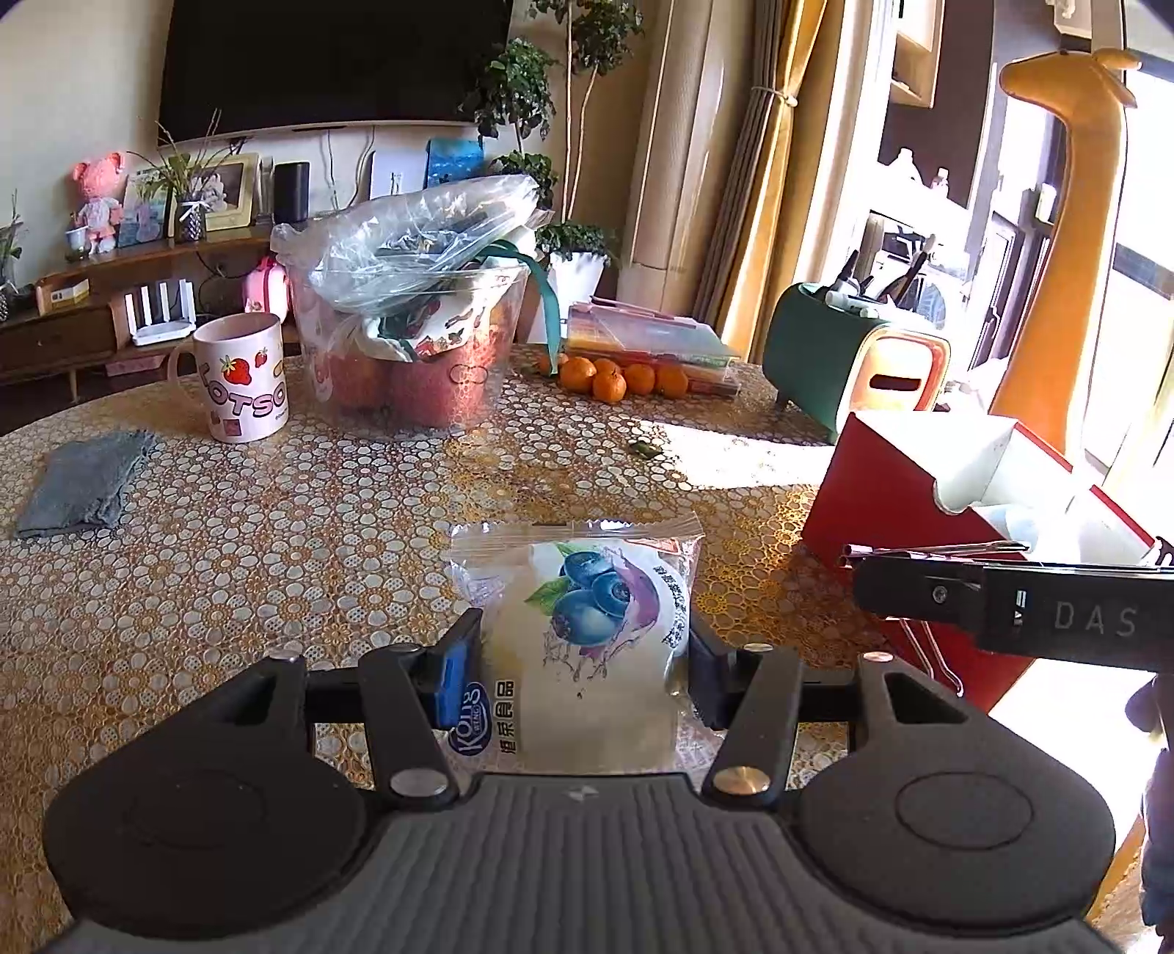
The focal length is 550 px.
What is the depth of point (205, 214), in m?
1.329
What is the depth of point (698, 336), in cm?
61.8
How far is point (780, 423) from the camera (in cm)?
57.1
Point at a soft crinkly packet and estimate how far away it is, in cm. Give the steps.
Position in the image: (585, 627)
Edge pixels: (481, 643), (687, 644)
Size in pixels = sqrt((687 - 481)^2 + (644 - 643)^2) = 206 px
Actual size: about 4.7 cm
Distance from the camera = focal length * actual size / size in pixels = 550 * 4.7 / 206 = 12.5 cm
